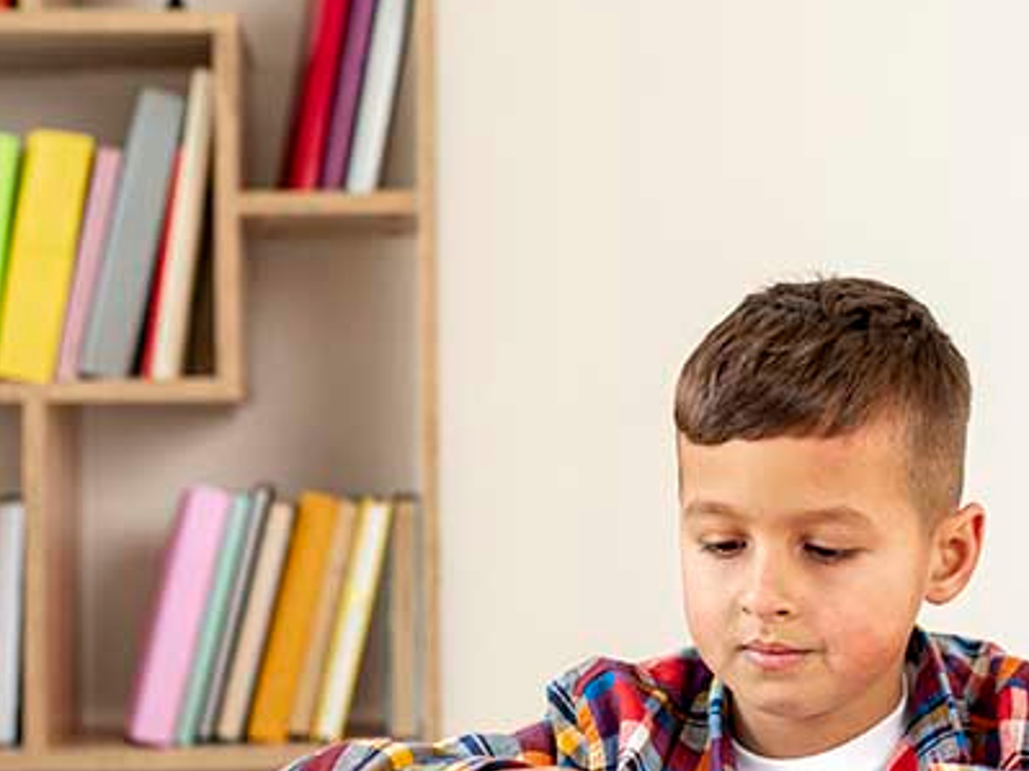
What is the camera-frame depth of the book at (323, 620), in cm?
257.6
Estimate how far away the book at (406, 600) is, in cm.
253.3
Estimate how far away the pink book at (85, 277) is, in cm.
257.2
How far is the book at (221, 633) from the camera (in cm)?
257.0
